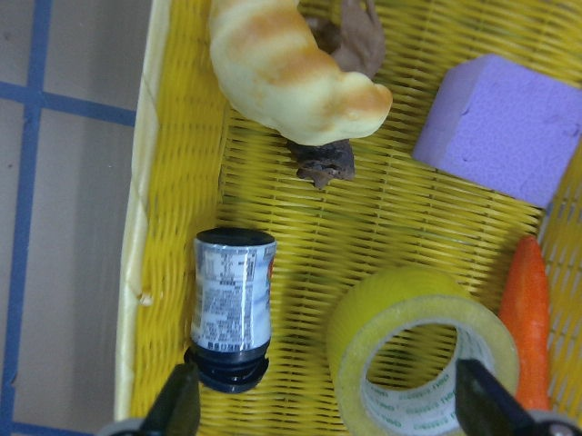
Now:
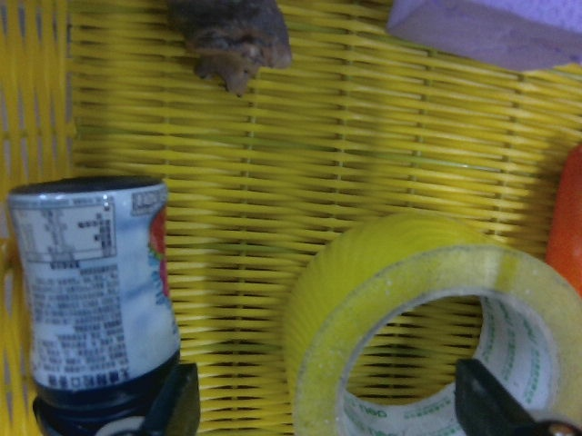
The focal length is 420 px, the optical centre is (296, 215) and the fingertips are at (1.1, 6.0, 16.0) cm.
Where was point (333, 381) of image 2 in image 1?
[361, 364]
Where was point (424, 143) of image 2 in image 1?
[428, 224]
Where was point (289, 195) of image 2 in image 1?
[340, 247]
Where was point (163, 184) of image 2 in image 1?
[275, 240]
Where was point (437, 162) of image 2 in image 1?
[436, 235]
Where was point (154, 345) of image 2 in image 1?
[263, 332]
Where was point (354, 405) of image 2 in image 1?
[368, 385]
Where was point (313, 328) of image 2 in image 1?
[350, 332]
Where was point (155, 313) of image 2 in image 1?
[264, 313]
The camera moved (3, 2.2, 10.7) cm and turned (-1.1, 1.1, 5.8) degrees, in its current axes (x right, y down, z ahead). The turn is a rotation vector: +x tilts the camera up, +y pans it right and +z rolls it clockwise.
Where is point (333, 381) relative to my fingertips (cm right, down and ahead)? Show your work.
In image 1: (361, 364)
Lens distortion: small
Corrected for the turn = (361, 364) rotated by (1.1, -1.1, -5.8) degrees = (367, 348)
Parallax in x = 367 − 333 = 34 px
Pixels from centre = 367 − 296 = 71 px
Depth = (focal length × move right − pixels from centre × move ahead) / parallax = (420 × 3 − 71 × 10.7) / 34 = (1260 − 759.7) / 34 = 500.3 / 34 = 14.7 cm
Right of the camera = (x − centre x) × depth / focal length = (333 − 296) × 14.7 / 420 = 1.3 cm
Down from the camera = (y − centre y) × depth / focal length = (381 − 215) × 14.7 / 420 = 5.8 cm
From the fingertips = (right, down, depth) − fingertips = (1.3, 5.8, 14.7) − (1.1, 6.0, 16.0) = (0.2, -0.2, -1.3) cm
Between the fingers? yes
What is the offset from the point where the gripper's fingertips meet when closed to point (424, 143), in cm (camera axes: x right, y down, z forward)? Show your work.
In image 1: (428, 224)
Lens distortion: small
Corrected for the turn = (428, 224) rotated by (1.1, -1.1, -5.8) degrees = (419, 203)
Parallax in y = 203 − 143 = 60 px
Pixels from centre = 203 − 215 = -12 px
Depth = (focal length × move down − pixels from centre × move ahead) / parallax = (420 × 2.2 − (-12) × 10.7) / 60 = (924 − (-128.4)) / 60 = 1052.4 / 60 = 17.5 cm
Right of the camera = (x − centre x) × depth / focal length = (424 − 296) × 17.5 / 420 = 5.3 cm
Down from the camera = (y − centre y) × depth / focal length = (143 − 215) × 17.5 / 420 = -3.0 cm
From the fingertips = (right, down, depth) − fingertips = (5.3, -3.0, 17.5) − (1.1, 6.0, 16.0) = (4.2, -9.0, 1.5) cm
Between the fingers? no
